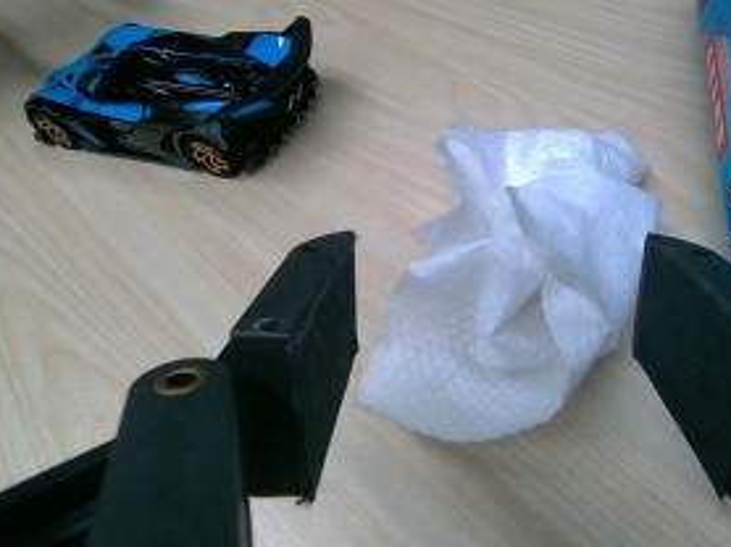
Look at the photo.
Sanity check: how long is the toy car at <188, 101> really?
Taking its longest dimension, the toy car at <188, 101> measures about 12.9 centimeters.
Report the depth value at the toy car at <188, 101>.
The toy car at <188, 101> lies at roughly 22.8 centimeters from the camera.
